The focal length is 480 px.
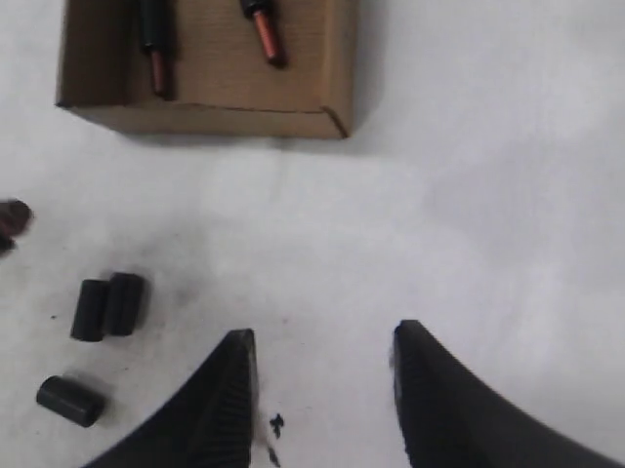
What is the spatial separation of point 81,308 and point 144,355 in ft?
0.153

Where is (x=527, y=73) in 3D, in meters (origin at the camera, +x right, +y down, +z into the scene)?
(0.109, -0.072, 0.249)

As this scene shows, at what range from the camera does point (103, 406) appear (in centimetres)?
29.2

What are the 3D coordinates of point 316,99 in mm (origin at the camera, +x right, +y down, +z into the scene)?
(1, -65, 276)

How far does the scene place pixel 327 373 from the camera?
0.861 ft

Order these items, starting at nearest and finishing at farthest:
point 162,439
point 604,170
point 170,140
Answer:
point 162,439
point 604,170
point 170,140

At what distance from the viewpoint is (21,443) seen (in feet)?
1.000

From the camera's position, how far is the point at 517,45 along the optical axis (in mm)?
251

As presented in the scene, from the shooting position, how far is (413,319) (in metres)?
0.254

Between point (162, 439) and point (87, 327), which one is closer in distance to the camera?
point (162, 439)

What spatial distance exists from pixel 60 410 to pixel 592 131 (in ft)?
1.104

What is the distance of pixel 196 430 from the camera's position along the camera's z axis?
2.97 inches

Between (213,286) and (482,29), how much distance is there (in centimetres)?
20.5

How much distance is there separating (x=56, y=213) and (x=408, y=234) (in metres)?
0.221

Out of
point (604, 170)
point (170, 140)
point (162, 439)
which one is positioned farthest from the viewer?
point (170, 140)

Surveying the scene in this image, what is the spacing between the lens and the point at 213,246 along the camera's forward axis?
0.282 m

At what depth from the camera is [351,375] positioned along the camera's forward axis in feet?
0.851

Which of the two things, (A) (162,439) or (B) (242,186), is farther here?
(B) (242,186)

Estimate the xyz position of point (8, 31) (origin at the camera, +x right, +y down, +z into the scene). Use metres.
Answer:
(-0.205, -0.121, 0.321)

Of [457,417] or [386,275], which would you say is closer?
[457,417]

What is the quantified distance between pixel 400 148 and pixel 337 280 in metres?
0.080

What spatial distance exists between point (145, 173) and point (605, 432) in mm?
283

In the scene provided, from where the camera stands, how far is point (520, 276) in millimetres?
243
